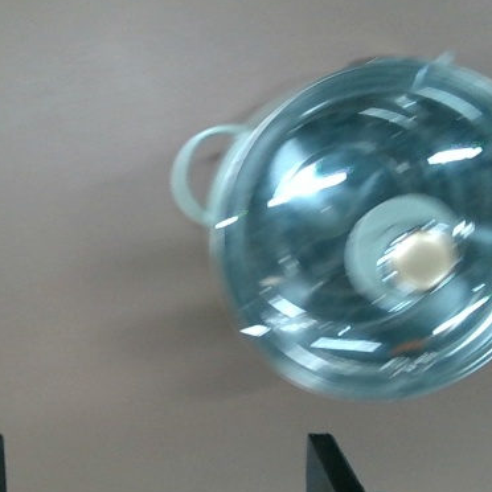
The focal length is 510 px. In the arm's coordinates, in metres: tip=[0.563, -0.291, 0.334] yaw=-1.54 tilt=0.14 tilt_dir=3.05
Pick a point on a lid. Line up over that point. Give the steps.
Lid: at (389, 229)
Spot straight below the gripper: (184, 235)
Error right in the picture ≈ 0.134 m
Error up in the picture ≈ 0.037 m
Picture right, in the arm's axes = (cos(yaw), sin(yaw)) = (cos(-1.54), sin(-1.54)) = (0.031, -1.000)
Picture up, in the arm's axes = (-sin(yaw), cos(yaw)) = (1.000, 0.031)
Move = error right · picture right + error up · picture up = 0.134 · (0.031, -1.000) + 0.037 · (1.000, 0.031) = (0.041, -0.133) m
Goal = tip + move = (0.563, -0.291) + (0.041, -0.133) = (0.604, -0.424) m
Length of the move = √(0.041² + (-0.133)²) = 0.139 m
Lined up to begin with (within 0.02 m)? 0.139 ≥ 0.02, so no
